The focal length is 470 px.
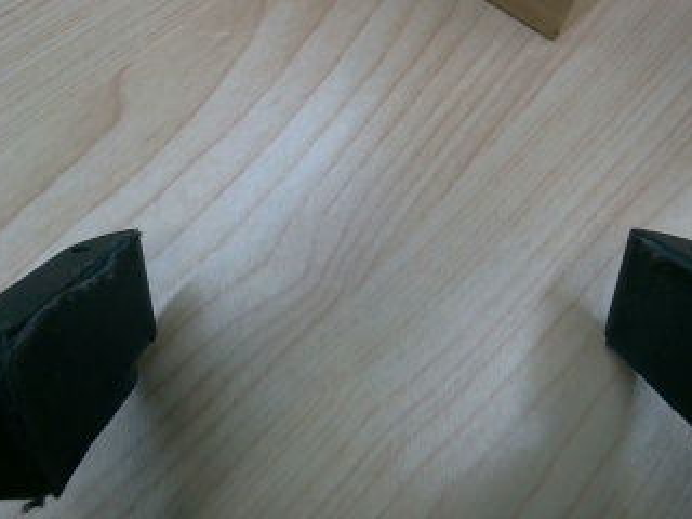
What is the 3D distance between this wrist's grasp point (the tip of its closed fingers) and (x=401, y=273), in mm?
12

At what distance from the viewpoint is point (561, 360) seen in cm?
9.3

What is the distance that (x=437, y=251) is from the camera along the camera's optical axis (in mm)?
102

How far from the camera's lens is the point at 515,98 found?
11.8 centimetres

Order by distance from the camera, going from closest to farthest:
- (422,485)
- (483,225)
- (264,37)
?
(422,485)
(483,225)
(264,37)

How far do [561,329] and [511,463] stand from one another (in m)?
0.029

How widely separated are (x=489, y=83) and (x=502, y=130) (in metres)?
0.015

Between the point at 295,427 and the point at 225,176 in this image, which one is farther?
the point at 225,176

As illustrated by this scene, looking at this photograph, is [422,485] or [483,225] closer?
[422,485]

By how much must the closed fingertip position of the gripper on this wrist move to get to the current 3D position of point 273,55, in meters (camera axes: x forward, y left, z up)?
(0.012, 0.029, 0.056)

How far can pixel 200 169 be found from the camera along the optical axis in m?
0.110

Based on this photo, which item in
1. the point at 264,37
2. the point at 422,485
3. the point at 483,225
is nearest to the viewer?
the point at 422,485

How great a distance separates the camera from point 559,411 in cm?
9.0

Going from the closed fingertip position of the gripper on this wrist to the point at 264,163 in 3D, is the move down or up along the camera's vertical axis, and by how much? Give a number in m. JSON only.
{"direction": "up", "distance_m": 0.025}

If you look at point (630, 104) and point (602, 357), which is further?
point (630, 104)

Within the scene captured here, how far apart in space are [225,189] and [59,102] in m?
0.051

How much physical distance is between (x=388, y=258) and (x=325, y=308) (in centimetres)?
1.7

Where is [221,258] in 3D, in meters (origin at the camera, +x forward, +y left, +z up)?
(0.101, 0.027, 0.000)

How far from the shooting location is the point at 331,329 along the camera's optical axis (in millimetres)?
95

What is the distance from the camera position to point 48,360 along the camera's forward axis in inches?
2.37

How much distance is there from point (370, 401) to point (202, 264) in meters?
0.045

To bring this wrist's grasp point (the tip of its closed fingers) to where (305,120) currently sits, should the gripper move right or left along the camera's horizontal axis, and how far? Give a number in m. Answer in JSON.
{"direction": "left", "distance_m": 0.020}

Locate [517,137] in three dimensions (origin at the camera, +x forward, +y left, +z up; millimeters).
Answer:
(114, -42, 30)

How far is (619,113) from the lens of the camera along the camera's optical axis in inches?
4.60

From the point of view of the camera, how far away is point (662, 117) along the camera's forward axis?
0.382ft

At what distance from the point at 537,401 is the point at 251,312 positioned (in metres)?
0.059

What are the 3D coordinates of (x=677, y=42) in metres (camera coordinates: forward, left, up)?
(0.126, -0.090, 0.059)
